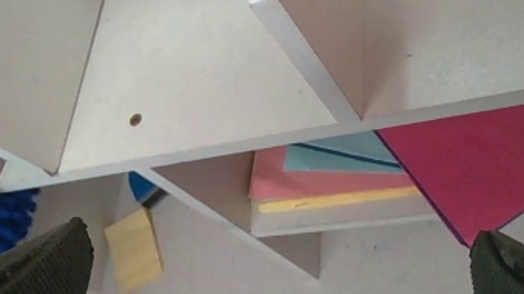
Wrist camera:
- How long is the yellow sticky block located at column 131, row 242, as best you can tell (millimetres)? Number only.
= 77
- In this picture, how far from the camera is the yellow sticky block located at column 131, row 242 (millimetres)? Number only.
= 631
